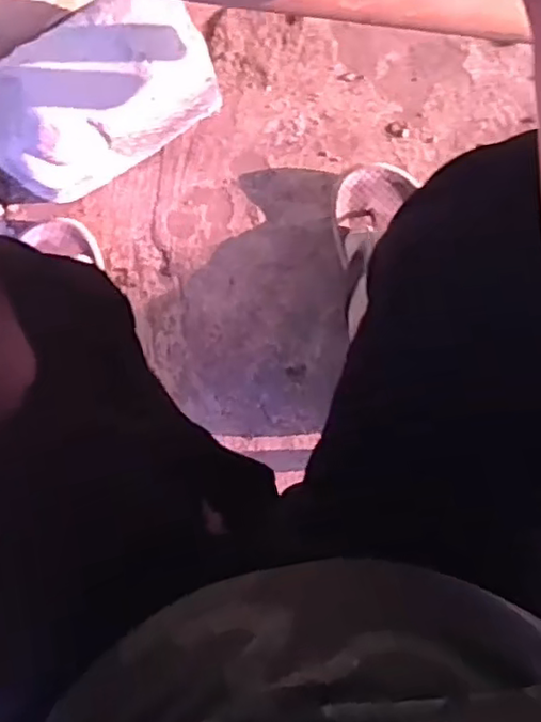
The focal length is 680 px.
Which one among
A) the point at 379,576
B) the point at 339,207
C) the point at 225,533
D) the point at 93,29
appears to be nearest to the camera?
the point at 379,576

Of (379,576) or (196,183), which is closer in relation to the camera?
(379,576)

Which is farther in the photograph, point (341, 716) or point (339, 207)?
point (339, 207)

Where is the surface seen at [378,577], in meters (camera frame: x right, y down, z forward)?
(0.055, 0.108, 0.366)

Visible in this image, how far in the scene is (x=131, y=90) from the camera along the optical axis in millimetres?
574

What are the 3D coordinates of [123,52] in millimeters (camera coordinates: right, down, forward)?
(-128, -270, 564)

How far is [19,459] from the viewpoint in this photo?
378 millimetres

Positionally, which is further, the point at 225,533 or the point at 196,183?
the point at 196,183

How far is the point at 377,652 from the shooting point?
31.5 centimetres

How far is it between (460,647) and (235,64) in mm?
651

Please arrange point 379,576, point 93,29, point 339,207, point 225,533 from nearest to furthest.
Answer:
point 379,576 < point 225,533 < point 93,29 < point 339,207

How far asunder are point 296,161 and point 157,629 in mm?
558

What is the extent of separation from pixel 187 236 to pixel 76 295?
39.1 cm

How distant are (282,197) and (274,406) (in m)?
0.24

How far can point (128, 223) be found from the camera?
2.549ft

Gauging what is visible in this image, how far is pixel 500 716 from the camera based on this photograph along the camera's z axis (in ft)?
0.90

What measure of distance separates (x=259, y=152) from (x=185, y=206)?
0.353ft

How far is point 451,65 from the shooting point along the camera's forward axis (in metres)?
0.75

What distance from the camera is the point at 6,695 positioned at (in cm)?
35.5

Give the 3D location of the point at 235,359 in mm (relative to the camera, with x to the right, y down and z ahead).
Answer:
(-41, -6, 796)

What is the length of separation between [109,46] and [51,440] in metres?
0.36

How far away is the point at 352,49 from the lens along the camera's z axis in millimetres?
760

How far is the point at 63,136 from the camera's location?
58.5cm
